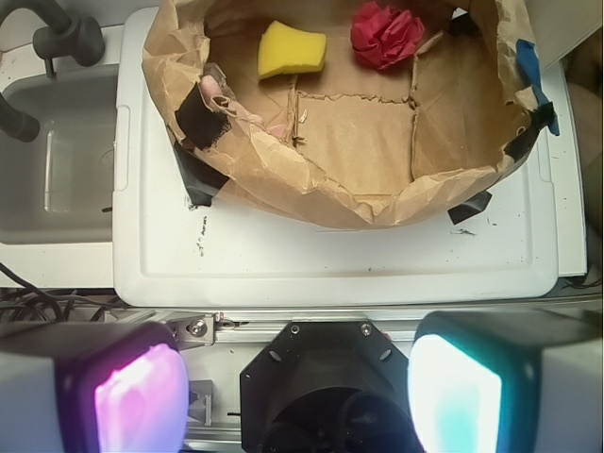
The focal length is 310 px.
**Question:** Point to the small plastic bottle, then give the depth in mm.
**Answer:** No small plastic bottle in this image.

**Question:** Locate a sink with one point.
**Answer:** x=46, y=160

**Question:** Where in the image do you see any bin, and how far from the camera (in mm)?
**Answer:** x=322, y=192, 160mm

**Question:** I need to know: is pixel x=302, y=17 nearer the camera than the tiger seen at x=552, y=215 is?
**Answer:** Not in view.

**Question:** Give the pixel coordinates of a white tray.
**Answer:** x=329, y=269

